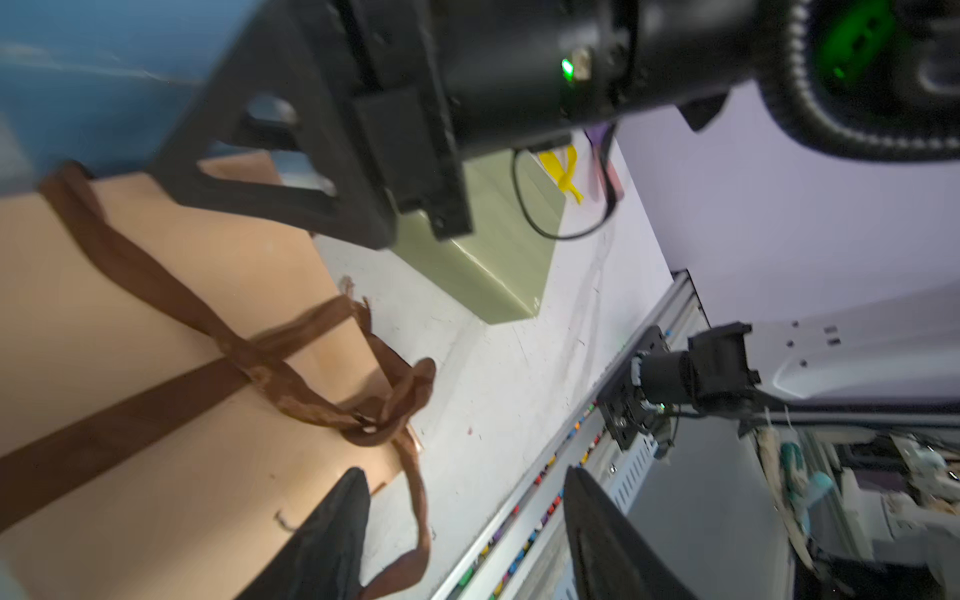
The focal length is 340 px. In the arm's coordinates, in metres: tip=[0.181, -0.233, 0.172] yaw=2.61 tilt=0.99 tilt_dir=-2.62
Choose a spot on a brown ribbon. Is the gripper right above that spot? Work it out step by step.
Brown ribbon: pixel (272, 370)
Where the gripper would land: (359, 462)
Offset right in the picture ~ -0.045 m
Offset up in the picture ~ 0.035 m
Picture right, in the arm's axes = (cos(yaw), sin(yaw)) = (cos(2.61), sin(2.61)) = (-0.862, 0.507)
Picture up, in the arm's axes = (-sin(yaw), cos(yaw)) = (-0.507, -0.862)
Move = offset right * picture right + offset up * picture up = -0.045 * (-0.862, 0.507) + 0.035 * (-0.507, -0.862) = (0.021, -0.053) m
New position = tip + move = (0.181, -0.233) + (0.021, -0.053) = (0.202, -0.286) m
Length of the move = sqrt(0.021**2 + (-0.053)**2) = 0.057 m
Lined up (within 0.02 m)? 0.057 >= 0.02, so no
